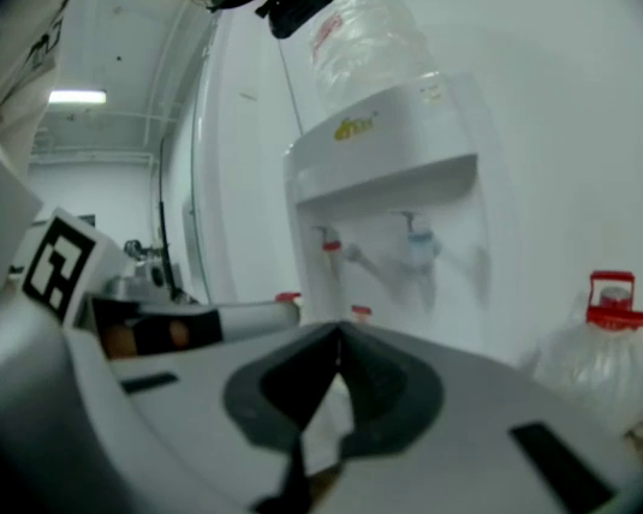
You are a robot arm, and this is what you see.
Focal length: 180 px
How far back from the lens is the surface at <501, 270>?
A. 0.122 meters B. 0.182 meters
A. 0.122 meters
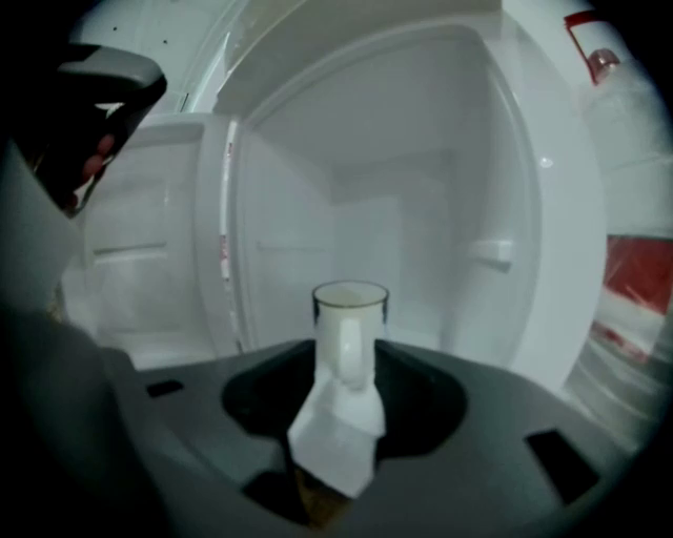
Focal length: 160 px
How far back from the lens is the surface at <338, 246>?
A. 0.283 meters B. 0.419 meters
A. 0.283 meters
